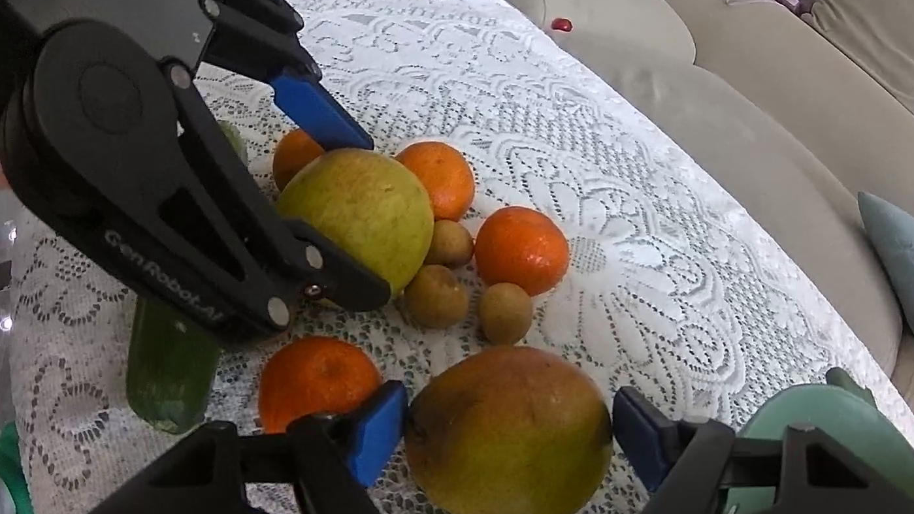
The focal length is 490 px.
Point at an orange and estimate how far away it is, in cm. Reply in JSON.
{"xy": [521, 247], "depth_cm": 22.5}
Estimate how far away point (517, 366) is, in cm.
13.4
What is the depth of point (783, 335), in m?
0.342
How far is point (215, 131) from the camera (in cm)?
10.3
